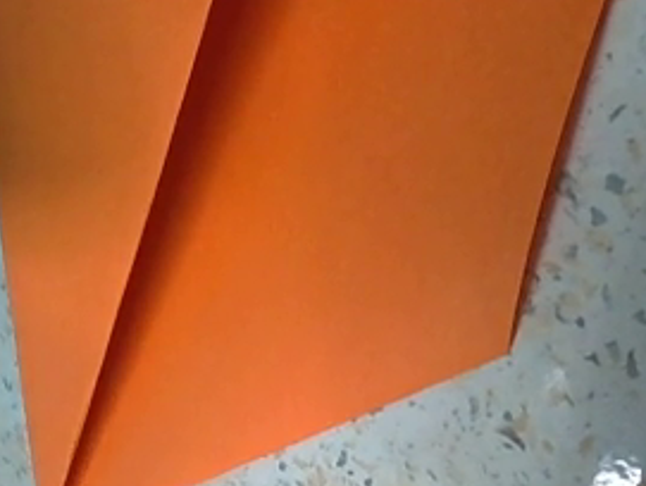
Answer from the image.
- So how far is the paper at <318, 108> from the point at <580, 289>?
A: 7.3 cm B: 2.4 cm C: 4.2 cm D: 1.4 cm
- C: 4.2 cm
- So how far is the point at <589, 270> from the point at <296, 213>?
A: 7.2 cm B: 4.4 cm
- B: 4.4 cm
- So how far is the point at <196, 439> from the point at <194, 363>?
- 1.5 cm
- So how far is the point at <430, 208> from the point at <585, 167>?
- 2.2 cm
- Distance from camera to the paper at <318, 108> minus distance to the point at <589, 270>: what is it?
- 2.4 cm
- Tell me the distance between the camera and the point at <296, 213>.
A: 22.4 cm B: 12.7 cm C: 39.8 cm
- B: 12.7 cm
- How do the point at <194, 363> and the point at <585, 167> compare, which is closer to the camera?
A: the point at <585, 167> B: the point at <194, 363>
- A: the point at <585, 167>
- quick q: the point at <430, 208> farther from cam than the point at <196, 439>?
A: No B: Yes
- A: No
